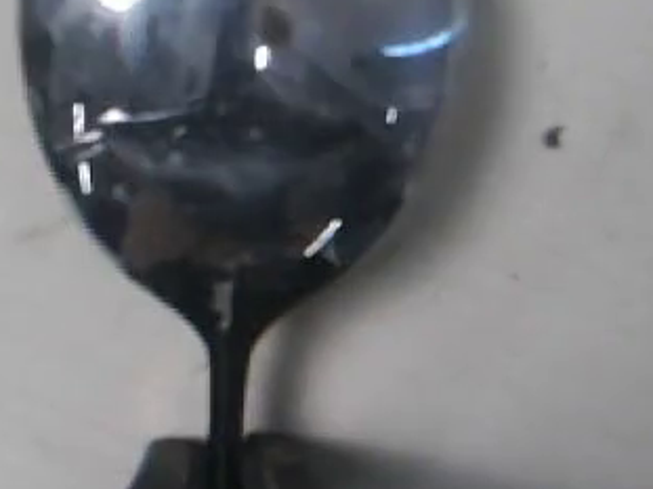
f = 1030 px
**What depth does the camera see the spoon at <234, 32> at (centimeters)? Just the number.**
8.5

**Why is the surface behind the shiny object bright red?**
The surface is not red; it is a pale, greyish white.

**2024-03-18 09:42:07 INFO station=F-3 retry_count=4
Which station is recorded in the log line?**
Station F-3

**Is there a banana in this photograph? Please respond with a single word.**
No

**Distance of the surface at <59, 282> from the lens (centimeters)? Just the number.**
10.0

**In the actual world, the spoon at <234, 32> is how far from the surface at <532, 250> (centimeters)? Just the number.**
3.6

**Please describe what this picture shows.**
The picture shows a shiny, reflective spoon against a plain, pale surface, with dark shapes at the bottom edge near its handle.

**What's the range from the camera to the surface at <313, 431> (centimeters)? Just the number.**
11.0

